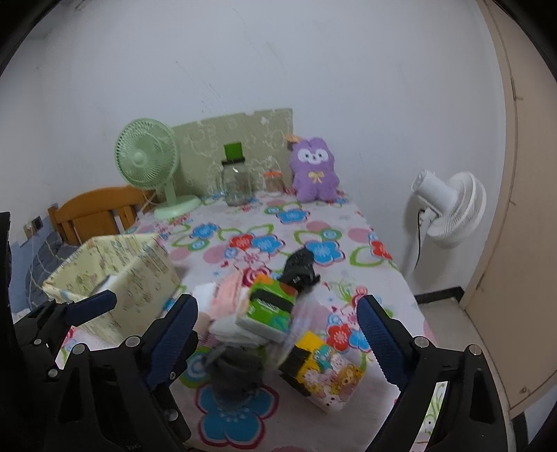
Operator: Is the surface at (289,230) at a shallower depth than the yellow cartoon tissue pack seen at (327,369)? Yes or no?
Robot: No.
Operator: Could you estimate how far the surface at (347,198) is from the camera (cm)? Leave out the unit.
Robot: 60.9
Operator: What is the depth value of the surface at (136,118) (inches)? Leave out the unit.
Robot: 23.4
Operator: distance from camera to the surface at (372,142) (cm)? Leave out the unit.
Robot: 63.0
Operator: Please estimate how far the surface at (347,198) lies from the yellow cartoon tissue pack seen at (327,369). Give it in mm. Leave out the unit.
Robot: 534
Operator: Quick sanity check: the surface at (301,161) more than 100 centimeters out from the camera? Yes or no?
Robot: No.
